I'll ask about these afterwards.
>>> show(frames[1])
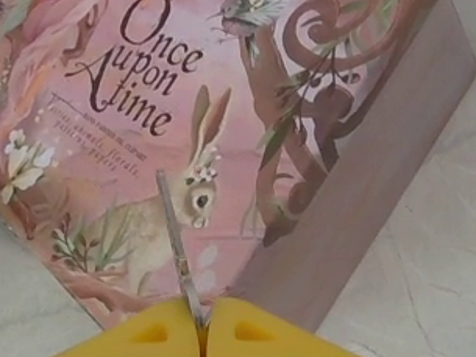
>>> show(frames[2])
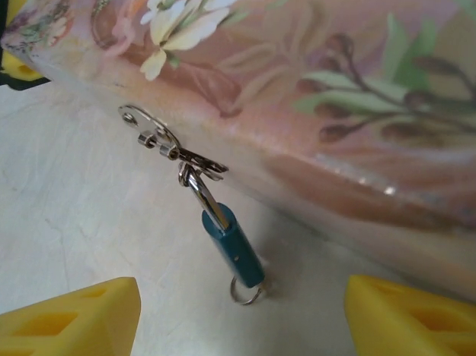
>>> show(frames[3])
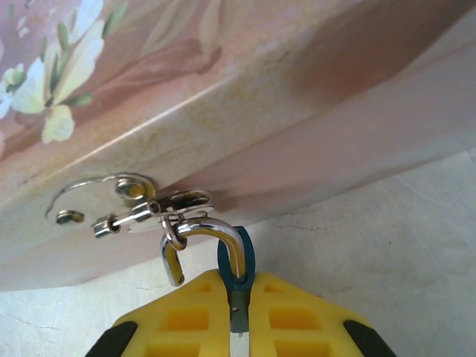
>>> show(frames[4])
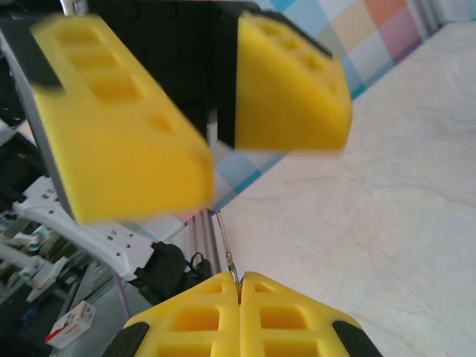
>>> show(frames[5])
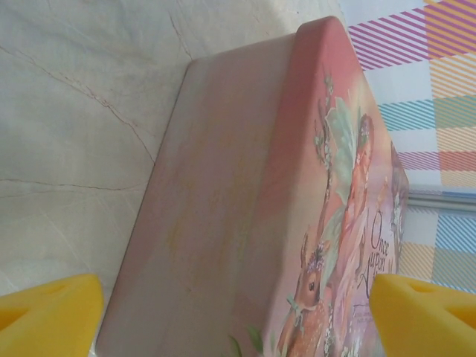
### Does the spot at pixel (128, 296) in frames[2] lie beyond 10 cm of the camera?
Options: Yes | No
No

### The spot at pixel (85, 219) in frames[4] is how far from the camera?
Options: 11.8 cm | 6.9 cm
6.9 cm

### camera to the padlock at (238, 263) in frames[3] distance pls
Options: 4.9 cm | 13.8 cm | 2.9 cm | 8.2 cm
8.2 cm

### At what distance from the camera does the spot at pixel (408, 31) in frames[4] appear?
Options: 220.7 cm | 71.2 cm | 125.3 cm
71.2 cm

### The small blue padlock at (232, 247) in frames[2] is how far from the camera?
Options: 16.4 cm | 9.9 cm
9.9 cm

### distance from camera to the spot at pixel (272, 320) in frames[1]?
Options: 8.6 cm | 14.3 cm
8.6 cm

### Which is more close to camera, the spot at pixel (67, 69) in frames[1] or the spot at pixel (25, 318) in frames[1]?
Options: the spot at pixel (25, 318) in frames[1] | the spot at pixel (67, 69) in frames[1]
the spot at pixel (67, 69) in frames[1]

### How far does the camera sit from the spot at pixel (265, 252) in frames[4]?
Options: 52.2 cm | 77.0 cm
52.2 cm

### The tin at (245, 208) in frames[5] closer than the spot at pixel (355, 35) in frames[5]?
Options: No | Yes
Yes

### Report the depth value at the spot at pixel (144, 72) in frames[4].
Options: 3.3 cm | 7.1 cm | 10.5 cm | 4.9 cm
7.1 cm

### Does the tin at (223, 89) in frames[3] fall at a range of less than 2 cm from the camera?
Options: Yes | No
No

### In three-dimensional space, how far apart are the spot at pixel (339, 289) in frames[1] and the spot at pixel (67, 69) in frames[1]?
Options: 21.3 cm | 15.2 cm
15.2 cm

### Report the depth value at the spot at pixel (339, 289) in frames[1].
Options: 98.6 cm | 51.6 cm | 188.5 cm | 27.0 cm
27.0 cm

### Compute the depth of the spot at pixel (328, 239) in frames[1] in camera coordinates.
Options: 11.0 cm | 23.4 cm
23.4 cm

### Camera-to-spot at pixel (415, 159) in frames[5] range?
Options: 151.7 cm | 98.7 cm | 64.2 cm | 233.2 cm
64.2 cm

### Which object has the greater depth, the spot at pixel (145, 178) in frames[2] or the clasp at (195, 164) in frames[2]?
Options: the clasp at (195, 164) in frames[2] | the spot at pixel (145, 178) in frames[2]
the spot at pixel (145, 178) in frames[2]

